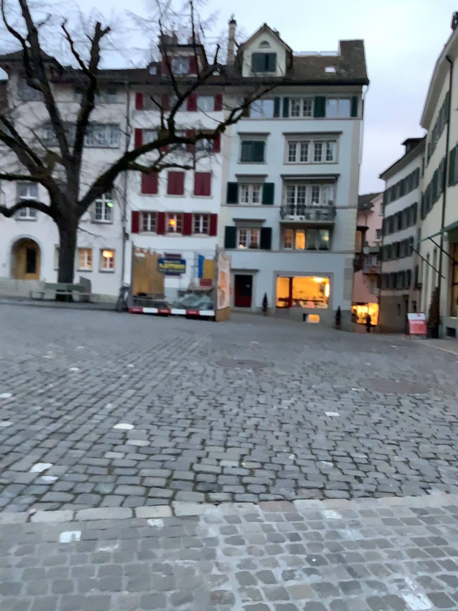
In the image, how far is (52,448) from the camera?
368 cm

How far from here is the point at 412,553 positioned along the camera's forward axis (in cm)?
244

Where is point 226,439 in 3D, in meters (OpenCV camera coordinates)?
(-0.01, 1.14, 4.13)

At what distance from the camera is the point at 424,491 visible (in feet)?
10.6

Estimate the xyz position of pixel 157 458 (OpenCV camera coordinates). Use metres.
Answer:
(-0.50, 1.13, 3.61)

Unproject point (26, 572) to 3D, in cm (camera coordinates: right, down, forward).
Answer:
(-83, 113, 211)

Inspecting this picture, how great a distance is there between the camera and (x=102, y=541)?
94.6 inches

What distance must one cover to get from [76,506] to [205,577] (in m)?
0.96

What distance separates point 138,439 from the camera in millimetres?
3992

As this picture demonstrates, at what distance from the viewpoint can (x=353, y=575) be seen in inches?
87.9

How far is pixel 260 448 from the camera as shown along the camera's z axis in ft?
12.9

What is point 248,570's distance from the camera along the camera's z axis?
2.22 m

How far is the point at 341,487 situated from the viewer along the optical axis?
3.26m

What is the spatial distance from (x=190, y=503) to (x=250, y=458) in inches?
35.3
